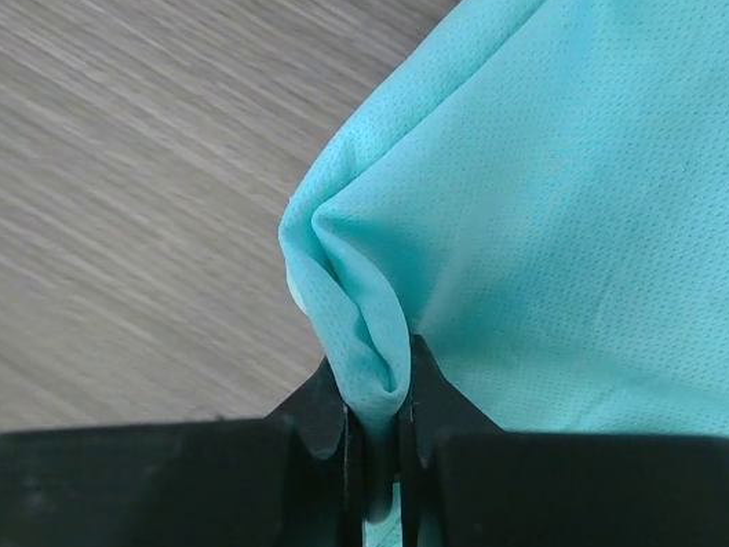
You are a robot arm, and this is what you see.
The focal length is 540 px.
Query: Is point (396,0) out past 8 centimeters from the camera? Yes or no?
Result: yes
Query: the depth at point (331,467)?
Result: 6.2 centimeters
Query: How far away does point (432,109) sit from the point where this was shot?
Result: 14.2 centimeters
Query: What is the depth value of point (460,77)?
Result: 14.0 centimeters
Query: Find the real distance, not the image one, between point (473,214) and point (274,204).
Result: 5.7 centimeters
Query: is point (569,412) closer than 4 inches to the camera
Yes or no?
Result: no
